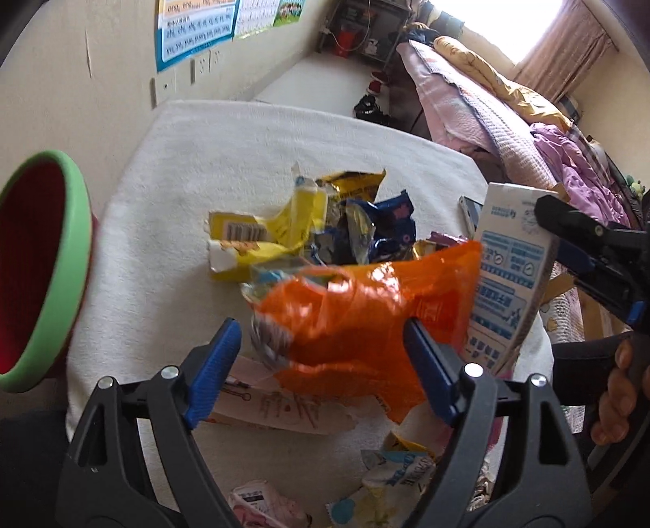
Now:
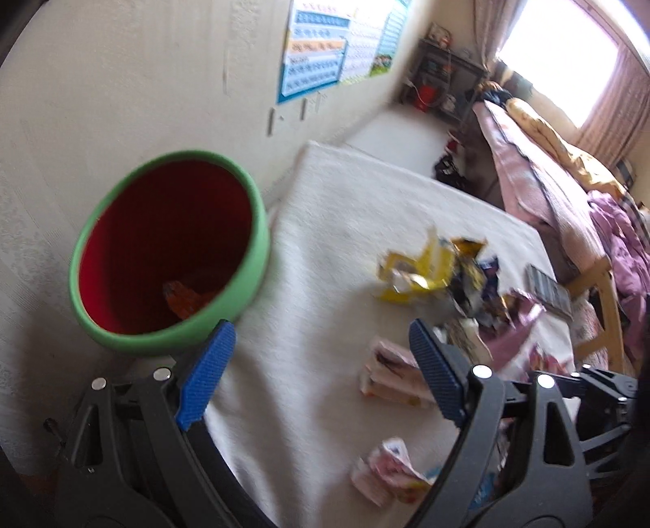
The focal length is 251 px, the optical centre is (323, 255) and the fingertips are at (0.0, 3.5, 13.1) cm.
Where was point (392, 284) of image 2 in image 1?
[210, 260]
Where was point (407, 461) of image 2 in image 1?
[275, 508]
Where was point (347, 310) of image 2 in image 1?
[177, 304]
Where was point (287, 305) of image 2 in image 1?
[105, 311]
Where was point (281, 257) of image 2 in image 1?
[101, 250]
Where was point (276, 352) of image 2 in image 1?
[99, 372]
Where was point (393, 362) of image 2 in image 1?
[230, 382]
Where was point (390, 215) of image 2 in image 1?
[248, 162]
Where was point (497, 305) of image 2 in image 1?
[406, 258]
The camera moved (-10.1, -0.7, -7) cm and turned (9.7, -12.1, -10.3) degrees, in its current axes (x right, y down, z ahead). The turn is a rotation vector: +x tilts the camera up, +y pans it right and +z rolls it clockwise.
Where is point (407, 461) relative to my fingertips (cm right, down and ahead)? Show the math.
Same point in image 1: (275, 508)
Lens distortion: too large to triangulate
Depth ≈ 13.6 cm
Right of the camera ≈ 6.5 cm
Down from the camera ≈ 16.0 cm
From the fingertips = (right, down, depth) − fingertips = (6.5, 16.0, 13.6) − (0.0, 3.5, 13.1) = (6.5, 12.5, 0.5) cm
Between the fingers? no
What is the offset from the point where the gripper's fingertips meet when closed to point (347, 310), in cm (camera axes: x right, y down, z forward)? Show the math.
Same point in image 1: (177, 304)
Lens distortion: too large to triangulate
Depth ≈ 23.6 cm
Right of the camera ≈ 2.4 cm
Down from the camera ≈ 5.3 cm
From the fingertips = (right, down, depth) − fingertips = (2.4, 5.3, 23.6) − (0.0, 3.5, 13.1) = (2.4, 1.8, 10.5) cm
Between the fingers? no
